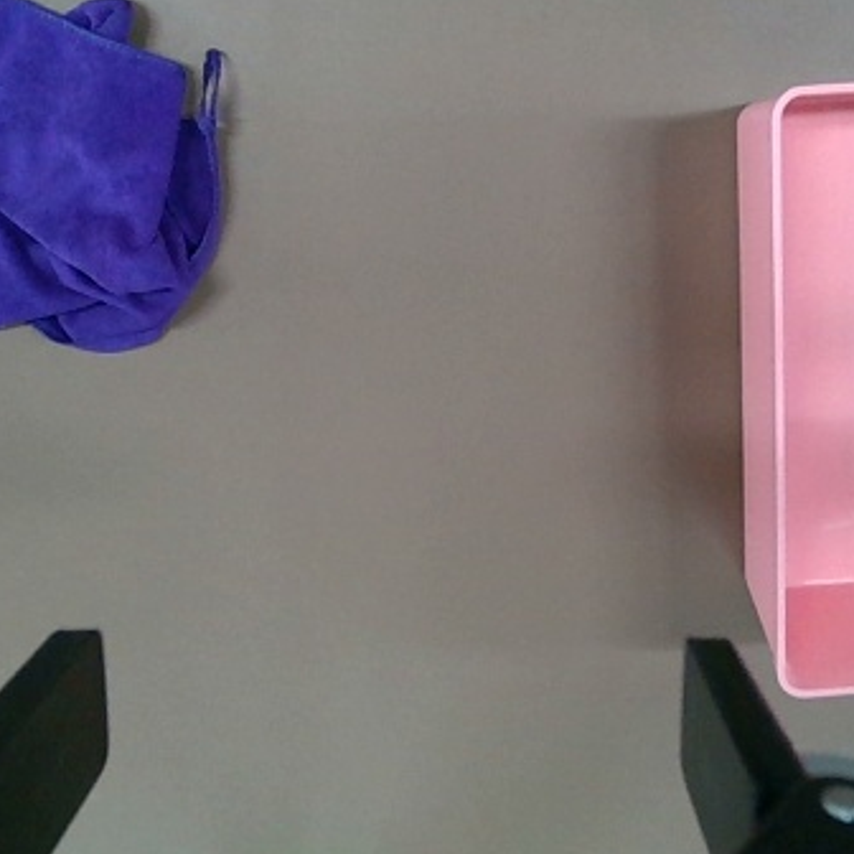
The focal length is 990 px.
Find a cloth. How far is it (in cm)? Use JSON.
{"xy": [69, 174], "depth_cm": 55.1}
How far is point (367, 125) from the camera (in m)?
0.56
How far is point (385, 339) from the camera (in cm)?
58.9
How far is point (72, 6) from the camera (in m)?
0.55
